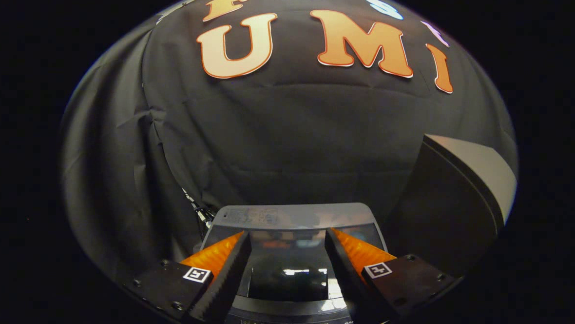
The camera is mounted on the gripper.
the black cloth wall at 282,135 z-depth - 554 mm.
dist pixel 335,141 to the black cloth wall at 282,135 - 194 mm.
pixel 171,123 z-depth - 498 mm.
